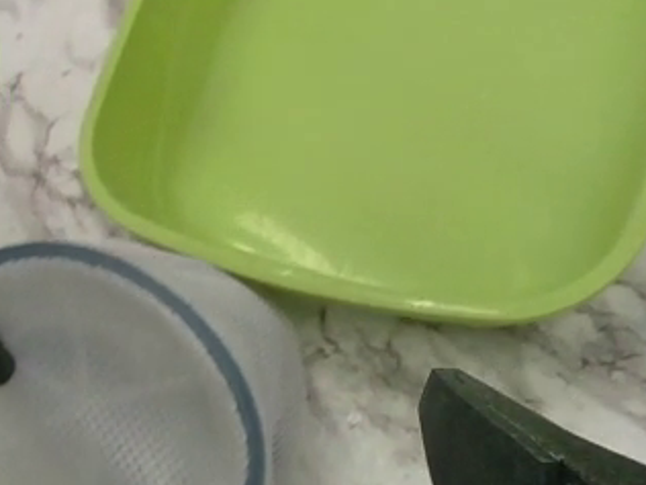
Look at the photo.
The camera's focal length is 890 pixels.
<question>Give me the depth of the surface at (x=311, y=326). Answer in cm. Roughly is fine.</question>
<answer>Somewhere near 46 centimeters.</answer>
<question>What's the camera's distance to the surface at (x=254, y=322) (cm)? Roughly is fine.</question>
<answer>I'd estimate 35 centimeters.</answer>
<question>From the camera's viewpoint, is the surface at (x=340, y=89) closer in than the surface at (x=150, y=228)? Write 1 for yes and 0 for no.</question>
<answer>0</answer>
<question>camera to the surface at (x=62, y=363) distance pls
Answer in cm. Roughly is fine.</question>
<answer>I'd estimate 34 centimeters.</answer>
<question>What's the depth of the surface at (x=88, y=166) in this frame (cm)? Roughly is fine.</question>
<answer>44 centimeters or so.</answer>
